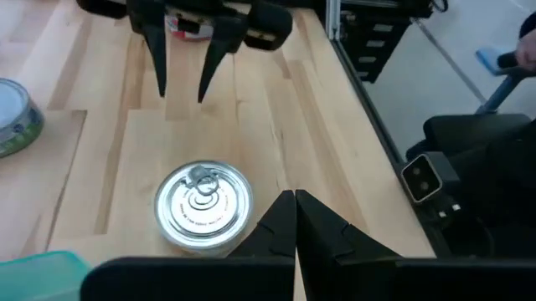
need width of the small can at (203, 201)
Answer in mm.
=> Roughly 84mm.
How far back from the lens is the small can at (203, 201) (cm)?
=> The depth is 24.0cm.
